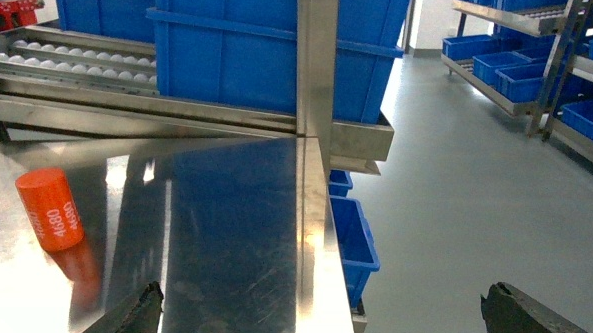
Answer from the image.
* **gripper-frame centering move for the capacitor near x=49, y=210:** left by 26.1 centimeters, down by 14.8 centimeters
